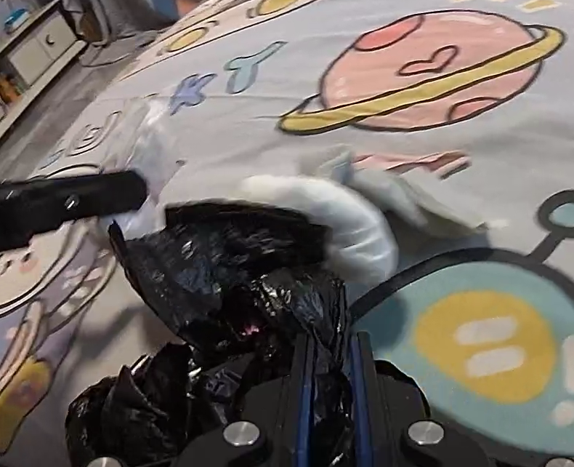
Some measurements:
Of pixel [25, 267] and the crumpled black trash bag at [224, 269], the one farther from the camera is pixel [25, 267].
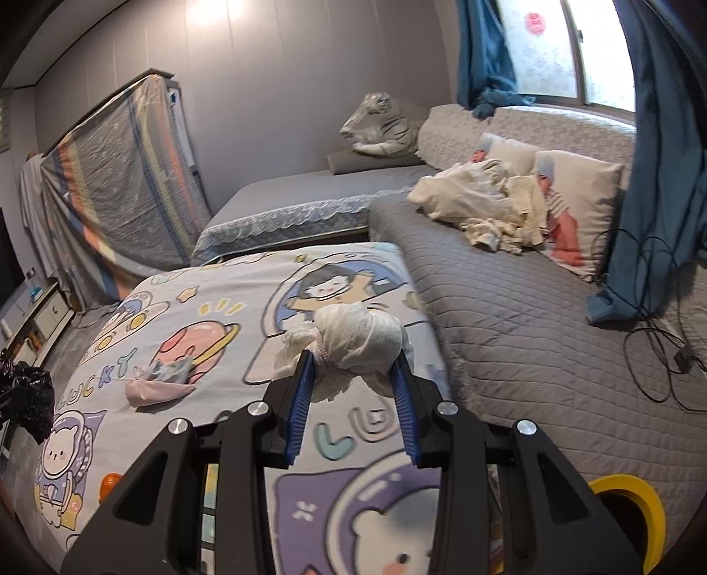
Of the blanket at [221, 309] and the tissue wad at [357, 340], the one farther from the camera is the blanket.
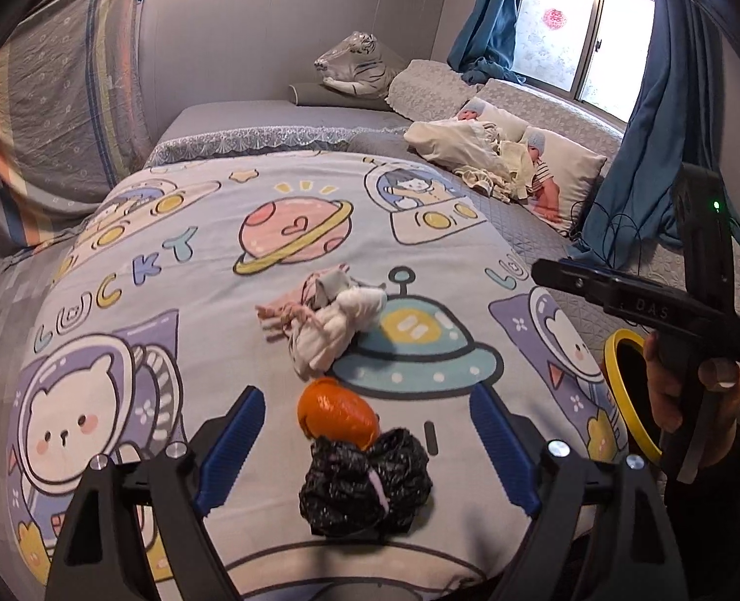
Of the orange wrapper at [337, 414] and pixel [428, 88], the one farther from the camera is pixel [428, 88].
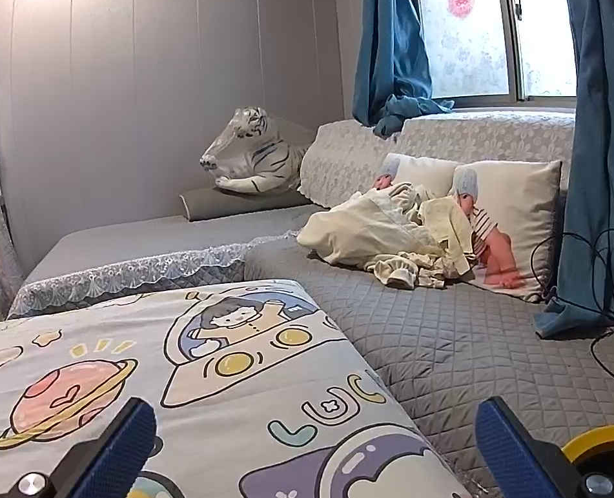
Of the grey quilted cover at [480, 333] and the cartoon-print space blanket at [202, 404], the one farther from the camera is the grey quilted cover.
